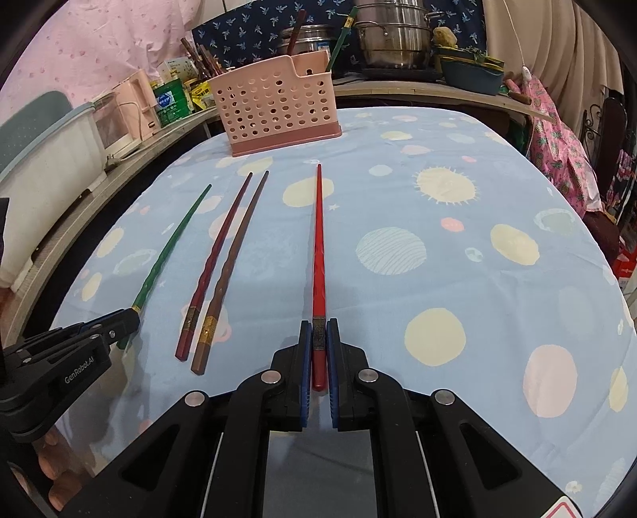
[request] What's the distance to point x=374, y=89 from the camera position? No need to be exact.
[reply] Its depth is about 0.51 m.
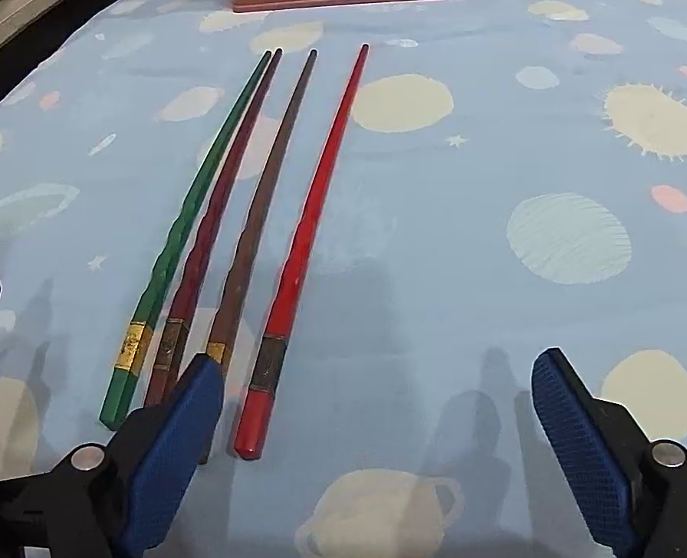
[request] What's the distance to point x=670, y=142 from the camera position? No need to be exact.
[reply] Its depth is about 0.19 m.
